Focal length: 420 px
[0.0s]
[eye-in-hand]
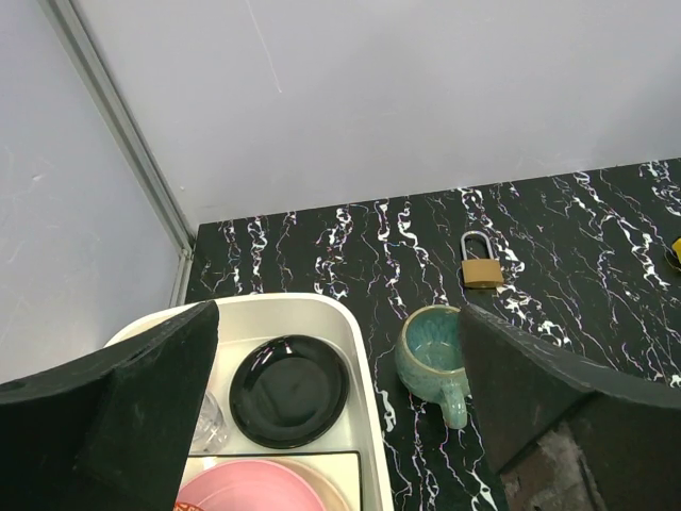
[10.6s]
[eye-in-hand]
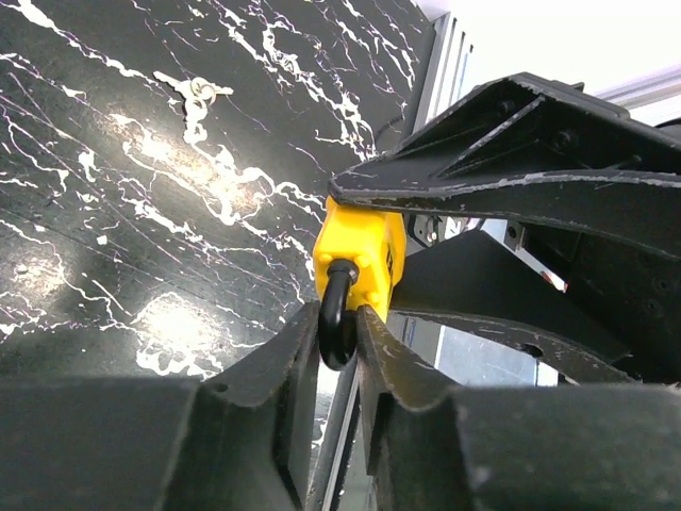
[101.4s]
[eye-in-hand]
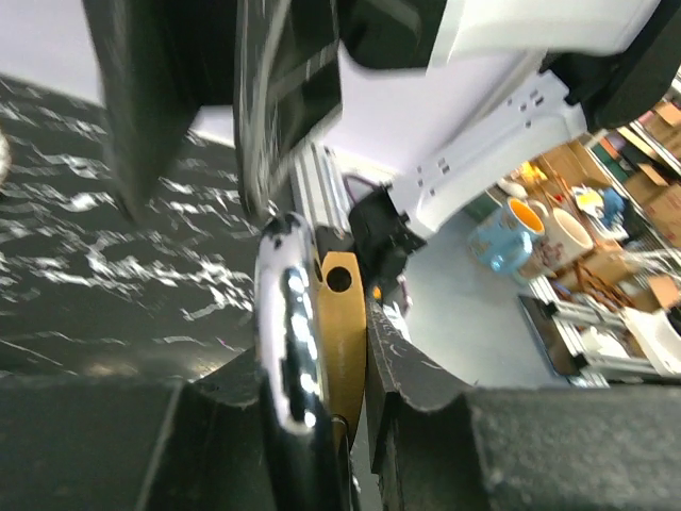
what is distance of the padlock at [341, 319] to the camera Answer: about 0.115 metres
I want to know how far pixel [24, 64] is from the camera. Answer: about 0.520 metres
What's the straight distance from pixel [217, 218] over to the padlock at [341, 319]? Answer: about 0.448 metres
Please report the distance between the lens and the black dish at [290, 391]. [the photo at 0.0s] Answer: about 0.526 metres
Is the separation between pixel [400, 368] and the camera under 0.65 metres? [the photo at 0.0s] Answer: yes
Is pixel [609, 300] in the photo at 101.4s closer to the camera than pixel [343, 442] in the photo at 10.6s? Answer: no
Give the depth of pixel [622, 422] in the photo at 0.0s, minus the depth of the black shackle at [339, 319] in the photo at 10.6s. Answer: -0.066 metres
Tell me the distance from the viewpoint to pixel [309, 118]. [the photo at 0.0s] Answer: about 0.645 metres
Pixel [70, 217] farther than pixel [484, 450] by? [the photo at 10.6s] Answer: about 0.242 metres
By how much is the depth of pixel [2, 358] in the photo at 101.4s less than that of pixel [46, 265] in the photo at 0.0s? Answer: 0.111 metres
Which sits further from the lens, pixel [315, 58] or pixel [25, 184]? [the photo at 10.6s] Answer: pixel [315, 58]
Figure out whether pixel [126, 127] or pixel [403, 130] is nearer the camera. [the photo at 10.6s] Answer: pixel [126, 127]
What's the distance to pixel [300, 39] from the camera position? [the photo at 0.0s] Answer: about 0.557 metres
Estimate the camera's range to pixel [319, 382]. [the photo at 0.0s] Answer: about 0.529 metres
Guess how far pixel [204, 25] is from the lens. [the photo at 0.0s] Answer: about 0.531 metres
